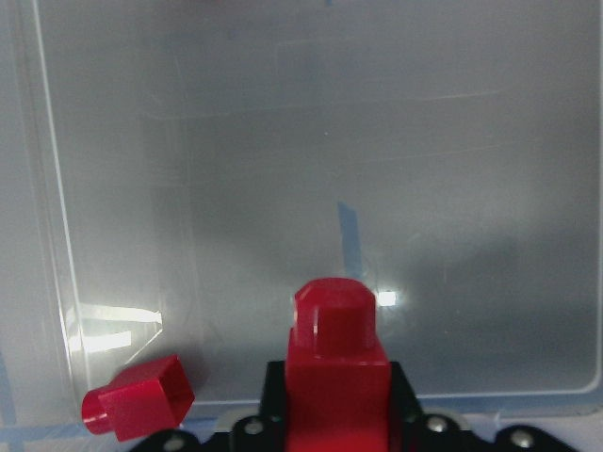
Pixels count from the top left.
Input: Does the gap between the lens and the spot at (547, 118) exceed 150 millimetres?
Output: yes
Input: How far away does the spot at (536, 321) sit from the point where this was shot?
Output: 248 millimetres
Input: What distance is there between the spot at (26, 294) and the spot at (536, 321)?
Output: 306 millimetres
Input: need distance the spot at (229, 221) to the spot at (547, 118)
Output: 185 millimetres
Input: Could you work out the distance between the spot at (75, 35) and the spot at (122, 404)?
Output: 209 millimetres
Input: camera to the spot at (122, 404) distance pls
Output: 236 millimetres
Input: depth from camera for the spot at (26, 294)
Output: 270 millimetres
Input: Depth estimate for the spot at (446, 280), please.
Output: 250 millimetres
